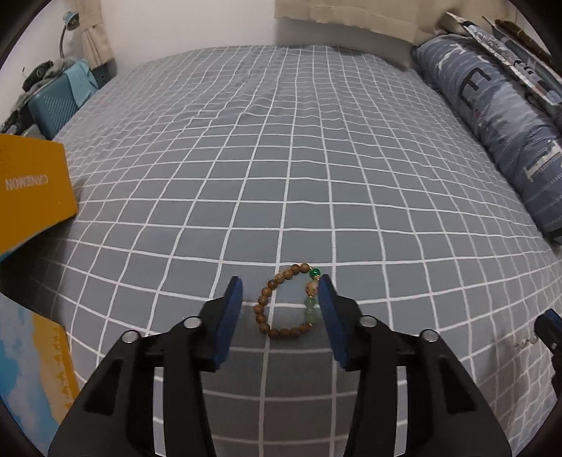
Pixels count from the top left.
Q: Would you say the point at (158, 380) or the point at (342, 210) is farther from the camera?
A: The point at (342, 210).
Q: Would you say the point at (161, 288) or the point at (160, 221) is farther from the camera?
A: The point at (160, 221).
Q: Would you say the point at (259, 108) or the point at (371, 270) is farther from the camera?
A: The point at (259, 108).
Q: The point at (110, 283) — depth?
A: 16.1 cm.
